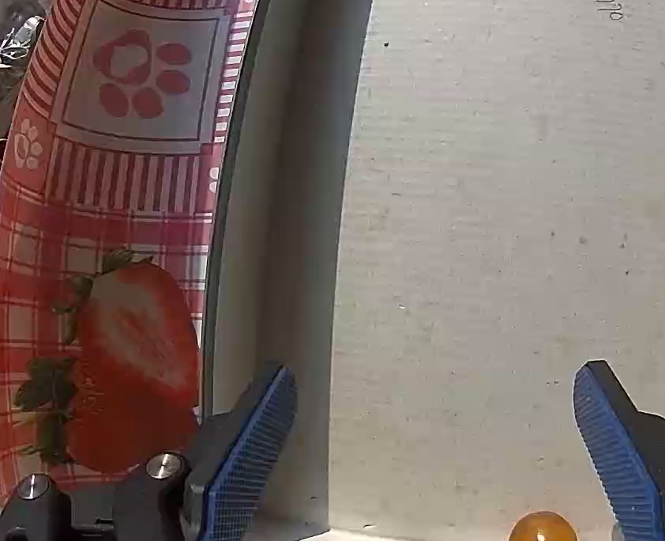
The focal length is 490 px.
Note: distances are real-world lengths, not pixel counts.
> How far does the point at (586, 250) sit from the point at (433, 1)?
108 mm
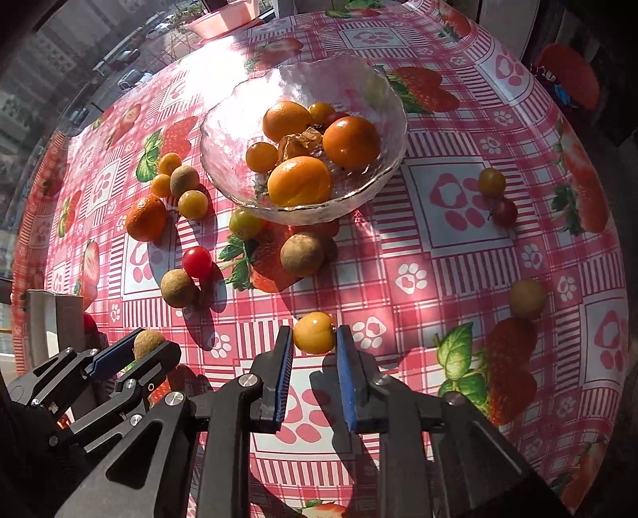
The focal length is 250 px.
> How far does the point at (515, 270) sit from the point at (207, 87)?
357 mm
